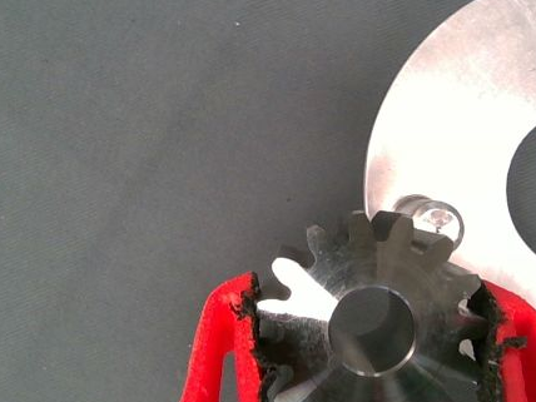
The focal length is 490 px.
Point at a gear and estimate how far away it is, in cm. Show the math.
Location: (397, 317)
Opposite edges: (261, 345), (473, 315)
Size in pixels = √((473 − 261)² + (345 − 315)²) = 214 px
Real size ≈ 3.7 cm
Depth = focal length × real size ÷ size in pixels = 490 × 3.7 ÷ 214 = 8.5 cm
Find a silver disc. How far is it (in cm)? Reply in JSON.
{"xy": [502, 67], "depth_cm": 14.4}
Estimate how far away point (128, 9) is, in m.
0.15
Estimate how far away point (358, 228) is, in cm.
8.8
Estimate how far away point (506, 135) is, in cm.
14.4
